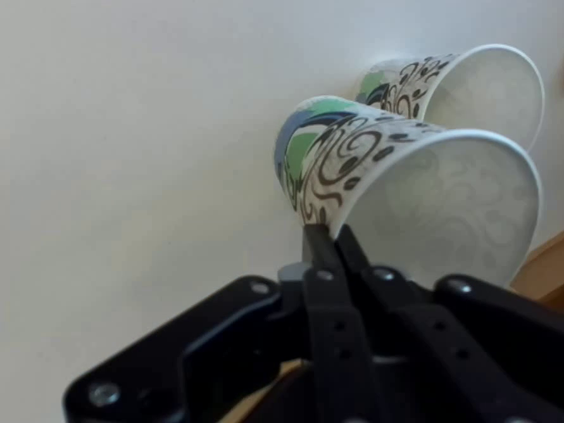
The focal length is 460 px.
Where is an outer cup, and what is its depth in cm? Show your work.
Position in the image: (475, 89)
Endpoints: (381, 62), (543, 104)
Apparent size = √((543 − 381)² + (104 − 62)²) = 167 px
True size ≈ 11.3 cm
Depth = focal length × true size / apparent size = 460 × 11.3 / 167 = 31.1 cm
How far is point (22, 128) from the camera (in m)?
0.33
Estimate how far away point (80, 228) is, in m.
0.36
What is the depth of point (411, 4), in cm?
36.3
